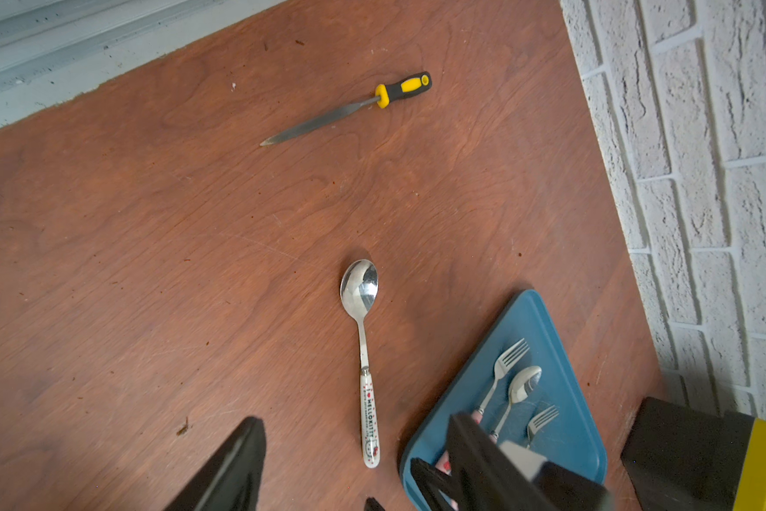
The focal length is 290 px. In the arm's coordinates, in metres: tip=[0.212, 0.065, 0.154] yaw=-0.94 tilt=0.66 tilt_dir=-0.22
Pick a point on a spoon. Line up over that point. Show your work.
Spoon: pixel (358, 289)
Where the gripper would land: (261, 317)
Gap right in the picture ≈ 0.076 m
Gap up in the picture ≈ 0.016 m
Picture right, in the arm's axes = (cos(yaw), sin(yaw)) = (cos(-0.94), sin(-0.94)) = (0.590, -0.808)
Picture up, in the arm's axes = (-sin(yaw), cos(yaw)) = (0.808, 0.590)
Move = gap right × picture right + gap up × picture up = 0.076 × (0.590, -0.808) + 0.016 × (0.808, 0.590) = (0.058, -0.052) m
Target = tip + move = (0.212, 0.065) + (0.058, -0.052) = (0.270, 0.013) m
Length of the move = √(0.058² + (-0.052)²) = 0.078 m
Lined up before the move (within 0.02 m)? 0.078 ≥ 0.02, so no
